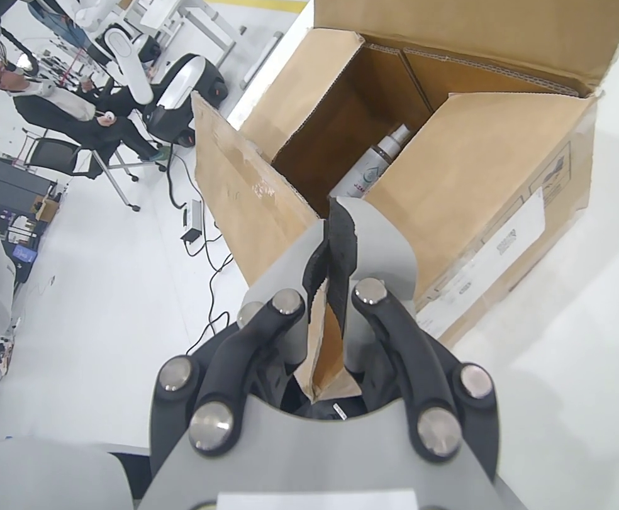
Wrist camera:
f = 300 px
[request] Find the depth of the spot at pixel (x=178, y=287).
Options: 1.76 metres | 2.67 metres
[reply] 1.76 metres
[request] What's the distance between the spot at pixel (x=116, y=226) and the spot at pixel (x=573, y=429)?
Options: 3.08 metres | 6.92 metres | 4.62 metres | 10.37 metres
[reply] 3.08 metres
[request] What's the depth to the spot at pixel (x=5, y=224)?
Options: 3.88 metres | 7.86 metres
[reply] 3.88 metres
